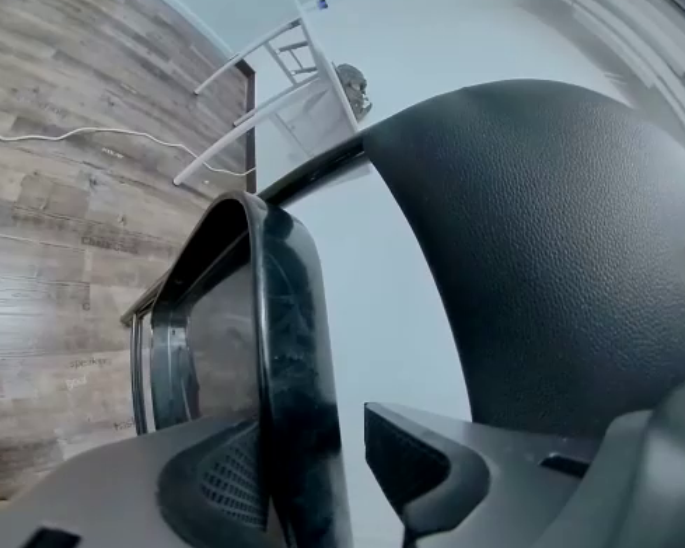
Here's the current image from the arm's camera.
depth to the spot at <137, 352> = 41.6 cm
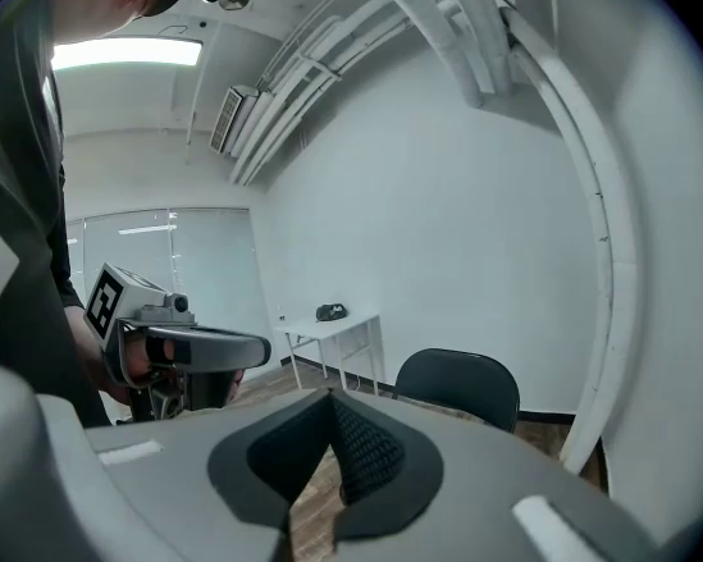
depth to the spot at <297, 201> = 219.2 cm
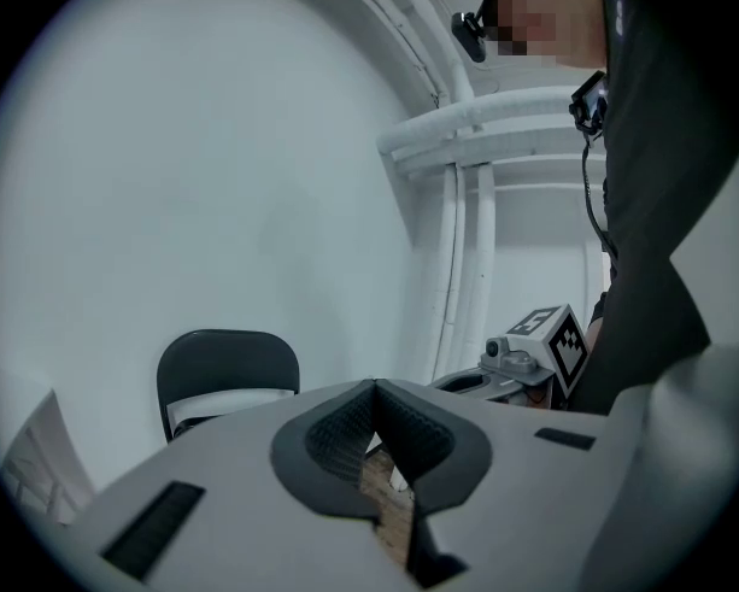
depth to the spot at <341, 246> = 79.3 cm
